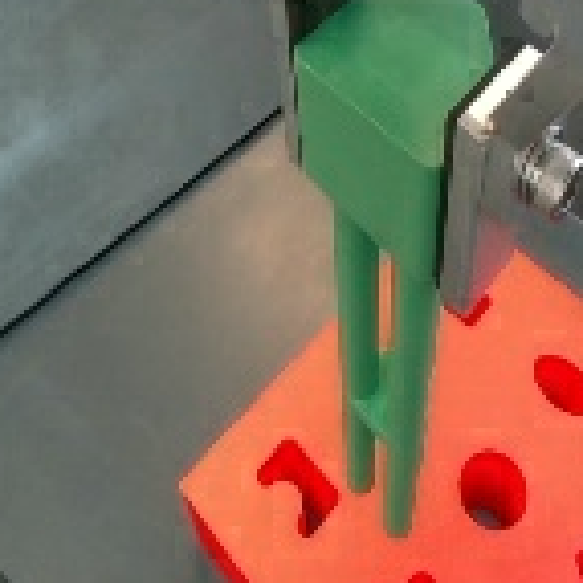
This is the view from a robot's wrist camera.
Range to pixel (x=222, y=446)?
0.344 m
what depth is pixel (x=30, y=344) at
0.456 m
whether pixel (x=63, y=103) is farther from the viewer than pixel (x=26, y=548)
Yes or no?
yes
